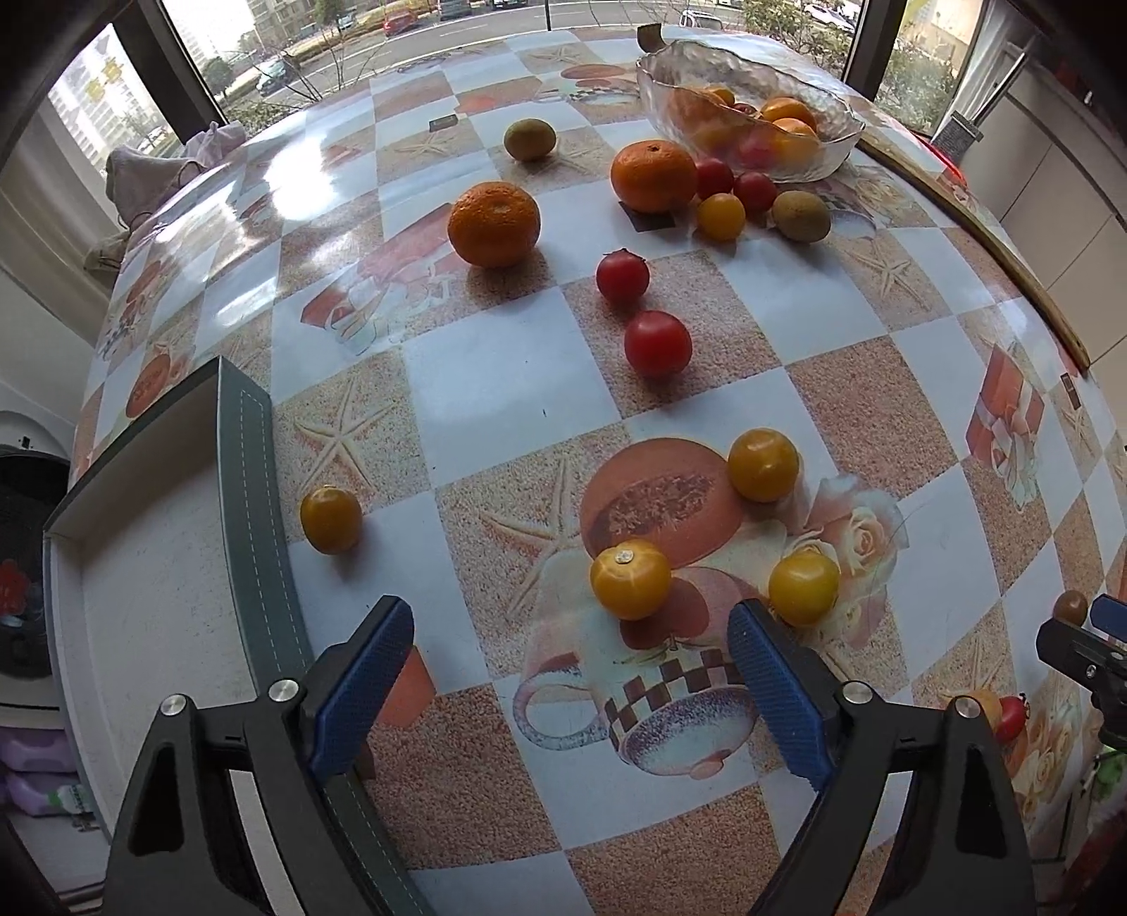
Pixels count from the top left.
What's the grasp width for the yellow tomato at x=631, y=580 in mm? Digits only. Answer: 21
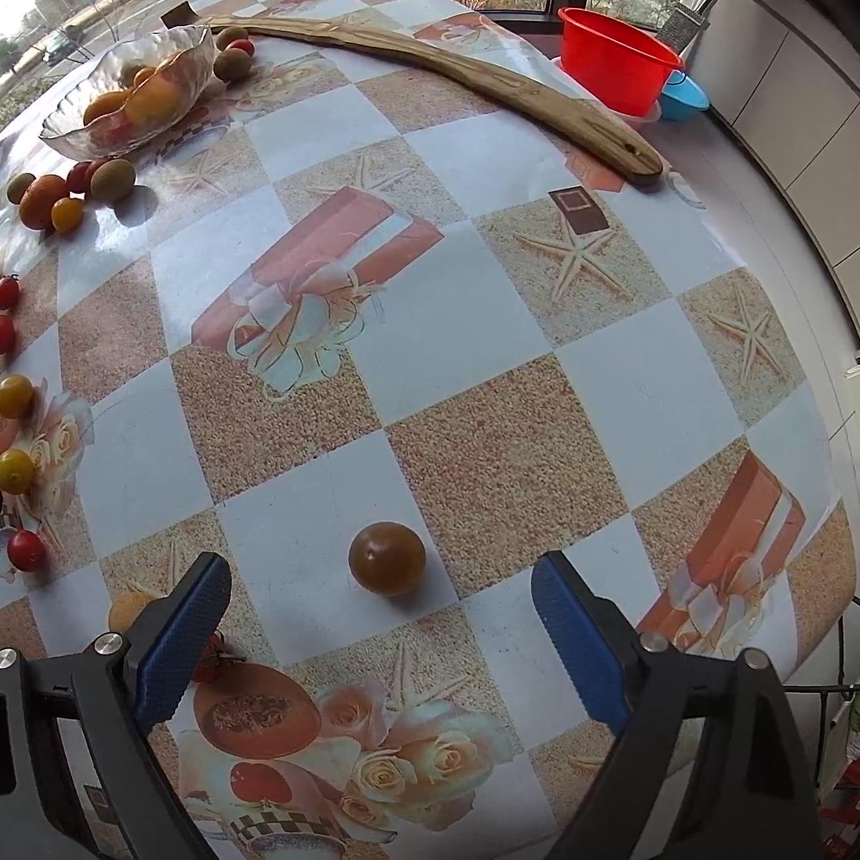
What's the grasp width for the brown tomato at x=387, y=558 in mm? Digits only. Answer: 23
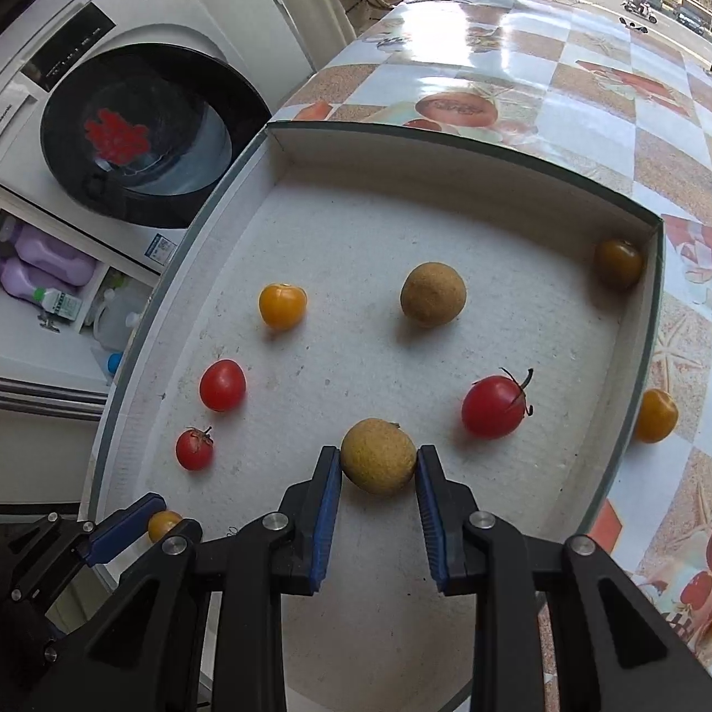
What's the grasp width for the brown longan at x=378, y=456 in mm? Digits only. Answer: 28
